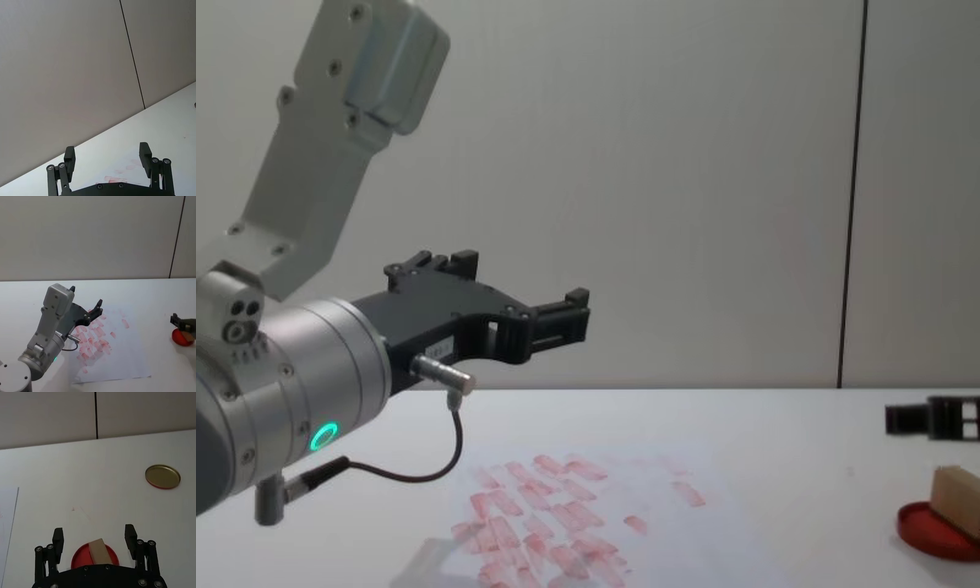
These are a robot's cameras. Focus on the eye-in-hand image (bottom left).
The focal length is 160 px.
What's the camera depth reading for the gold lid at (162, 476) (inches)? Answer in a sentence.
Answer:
The depth of the gold lid at (162, 476) is 12.4 inches.
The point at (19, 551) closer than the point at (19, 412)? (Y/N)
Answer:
Y.
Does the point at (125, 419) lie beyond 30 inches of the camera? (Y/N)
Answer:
N.
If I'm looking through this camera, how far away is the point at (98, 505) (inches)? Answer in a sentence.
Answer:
The picture puts the point at (98, 505) at a depth of 11.1 inches.
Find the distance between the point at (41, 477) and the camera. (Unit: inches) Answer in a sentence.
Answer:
Relative to the camera, the point at (41, 477) sits at a depth of 12.8 inches.
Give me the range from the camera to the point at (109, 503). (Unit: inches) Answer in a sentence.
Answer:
Seen from the camera, the point at (109, 503) lies at a depth of 11.2 inches.
